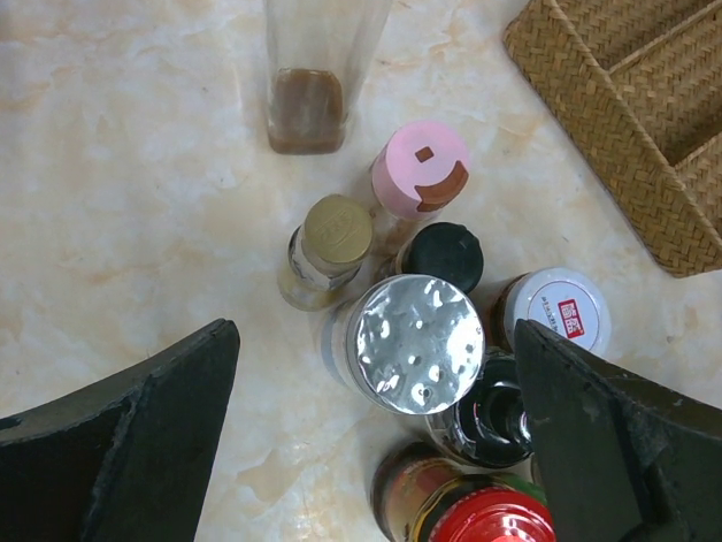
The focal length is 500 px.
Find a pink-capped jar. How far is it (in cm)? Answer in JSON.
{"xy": [417, 173], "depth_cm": 26.0}
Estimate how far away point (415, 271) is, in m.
0.26
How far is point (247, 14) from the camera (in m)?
0.37
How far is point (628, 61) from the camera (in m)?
0.36
